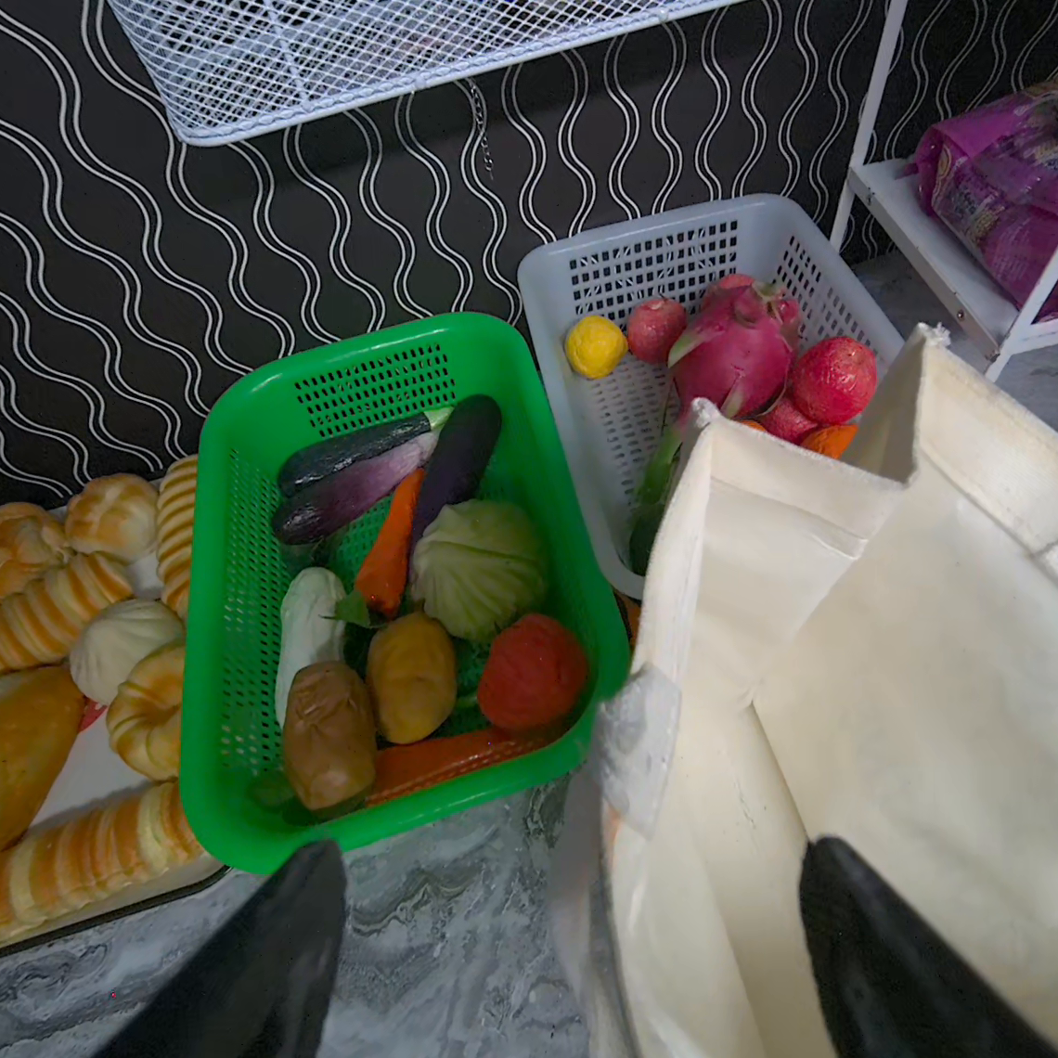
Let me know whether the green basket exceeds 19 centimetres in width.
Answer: Yes.
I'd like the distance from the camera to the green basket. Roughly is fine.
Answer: 55 centimetres.
